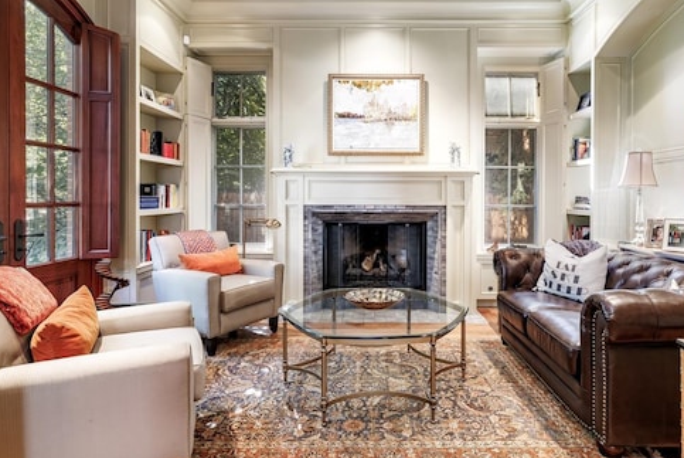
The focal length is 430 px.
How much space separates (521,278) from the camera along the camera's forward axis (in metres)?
3.23

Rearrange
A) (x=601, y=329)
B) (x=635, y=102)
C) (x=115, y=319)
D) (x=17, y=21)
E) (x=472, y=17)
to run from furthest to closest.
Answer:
(x=472, y=17), (x=635, y=102), (x=17, y=21), (x=115, y=319), (x=601, y=329)

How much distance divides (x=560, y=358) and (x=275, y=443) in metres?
1.51

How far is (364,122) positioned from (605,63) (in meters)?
2.39

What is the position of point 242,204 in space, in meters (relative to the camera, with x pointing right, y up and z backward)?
(-1.11, 0.28, -5.07)

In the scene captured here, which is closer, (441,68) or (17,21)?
(17,21)

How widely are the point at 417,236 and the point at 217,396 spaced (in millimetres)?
2674

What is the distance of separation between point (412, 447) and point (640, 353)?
1108 millimetres

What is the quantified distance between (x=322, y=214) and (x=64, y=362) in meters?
3.01

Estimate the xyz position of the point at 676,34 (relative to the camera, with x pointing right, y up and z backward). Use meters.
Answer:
(2.65, 1.54, -3.18)

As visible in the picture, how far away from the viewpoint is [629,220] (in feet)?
12.4

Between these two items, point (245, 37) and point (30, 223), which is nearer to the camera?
point (30, 223)

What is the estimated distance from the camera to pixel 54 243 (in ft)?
10.8

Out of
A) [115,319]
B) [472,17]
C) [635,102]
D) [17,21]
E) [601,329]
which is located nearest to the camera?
[601,329]

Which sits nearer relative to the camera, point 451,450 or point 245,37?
point 451,450

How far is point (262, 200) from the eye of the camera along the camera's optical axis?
5031mm

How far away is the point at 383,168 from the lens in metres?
4.38

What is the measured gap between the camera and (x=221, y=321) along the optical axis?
3369 mm

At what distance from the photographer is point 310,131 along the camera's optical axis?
4.62 meters

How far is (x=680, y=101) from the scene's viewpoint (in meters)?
3.14

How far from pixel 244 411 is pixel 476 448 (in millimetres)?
1247

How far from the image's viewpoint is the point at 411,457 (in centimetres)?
195

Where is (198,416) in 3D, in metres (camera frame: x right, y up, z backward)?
(-0.76, -1.01, -2.41)
